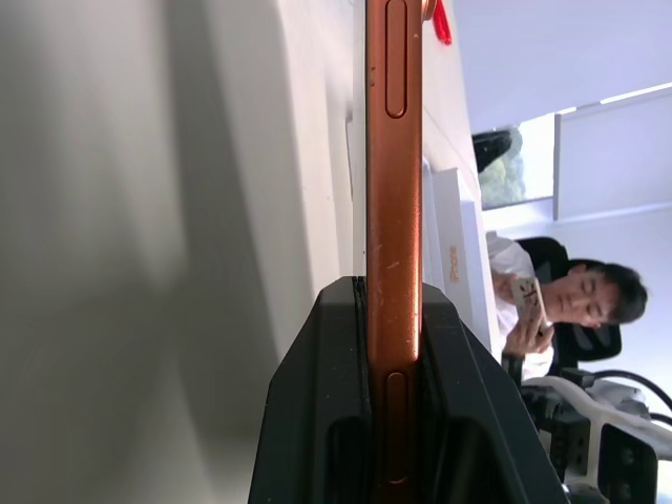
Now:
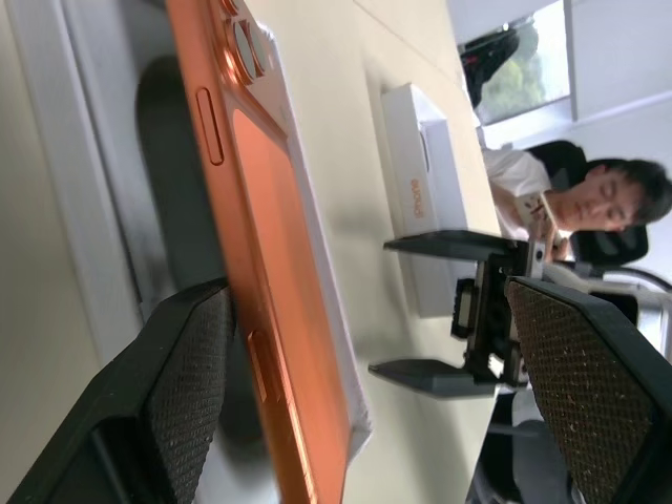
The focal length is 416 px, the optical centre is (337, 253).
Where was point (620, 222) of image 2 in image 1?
[597, 318]
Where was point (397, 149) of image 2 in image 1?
[439, 220]
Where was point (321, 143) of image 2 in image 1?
hidden
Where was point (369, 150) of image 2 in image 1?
hidden
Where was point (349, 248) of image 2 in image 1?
hidden
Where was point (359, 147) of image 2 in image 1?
hidden
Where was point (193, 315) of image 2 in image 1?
on the gripper
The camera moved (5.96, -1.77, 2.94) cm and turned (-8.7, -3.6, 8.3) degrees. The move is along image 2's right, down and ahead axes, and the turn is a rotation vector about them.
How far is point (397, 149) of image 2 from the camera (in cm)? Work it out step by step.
Match in image 1: (439, 220)
Lens distortion: small
Corrected for the turn = (439, 220) rotated by (8.7, 3.6, -8.3) degrees = (459, 137)
Shift in x = 459 − 397 = 62 px
Pixels from centre = 459 − 337 = 122 px
Depth = (focal length × move right − pixels from centre × move ahead) ÷ shift = (416 × 5.96 − 122 × 2.94) ÷ 62 = (2479.36 − 358.68) ÷ 62 = 2120.68 ÷ 62 = 34.2 cm
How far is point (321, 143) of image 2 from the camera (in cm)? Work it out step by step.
Match in image 1: hidden, so can't triangulate
Estimated depth ≈ 24.3 cm
